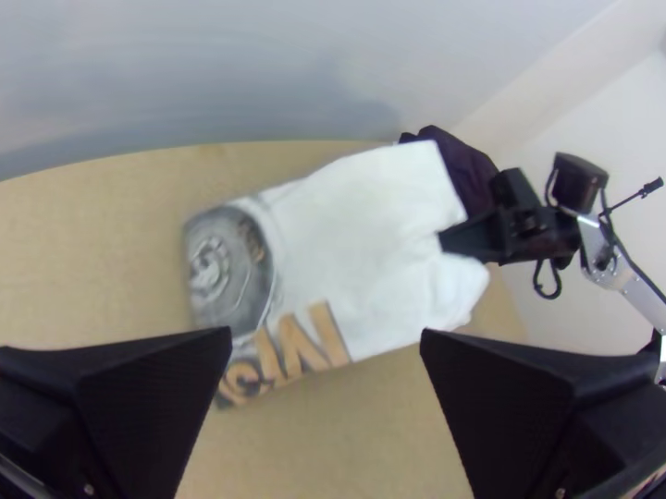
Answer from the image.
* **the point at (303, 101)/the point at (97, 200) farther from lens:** the point at (303, 101)
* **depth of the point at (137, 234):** 31.2 cm
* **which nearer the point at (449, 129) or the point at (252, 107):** the point at (252, 107)
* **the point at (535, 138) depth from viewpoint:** 153.0 cm
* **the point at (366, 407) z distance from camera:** 38.3 cm
